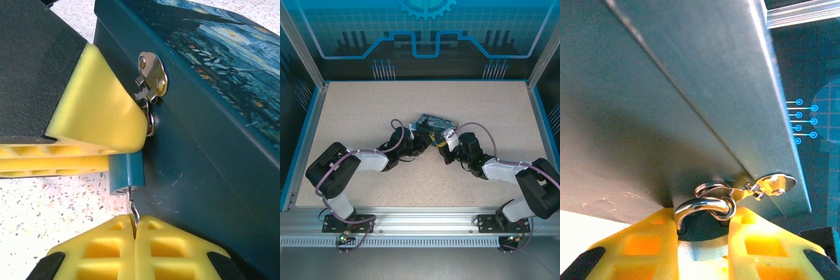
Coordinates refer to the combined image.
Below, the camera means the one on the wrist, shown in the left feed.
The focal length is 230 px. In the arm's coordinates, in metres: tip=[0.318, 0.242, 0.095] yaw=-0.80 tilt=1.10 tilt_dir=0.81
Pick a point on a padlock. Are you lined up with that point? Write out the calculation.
Padlock: pixel (126, 171)
Where the gripper would land if lowered straight down: (146, 261)
Offset right in the picture ≈ -0.002 m
Offset up in the picture ≈ 0.016 m
Picture right, in the arm's axes = (cos(yaw), sin(yaw)) = (cos(-0.80), sin(-0.80)) = (0.697, -0.717)
Picture up, in the arm's axes = (-sin(yaw), cos(yaw)) = (0.717, 0.697)
Move = offset right × picture right + offset up × picture up = -0.002 × (0.697, -0.717) + 0.016 × (0.717, 0.697) = (0.010, 0.013) m
Target = tip + move = (0.318, 0.242) + (0.010, 0.013) = (0.328, 0.255) m
Distance to move = √(0.010² + 0.013²) = 0.016 m
Lined up (within 0.02 m)? 0.016 < 0.02, so yes
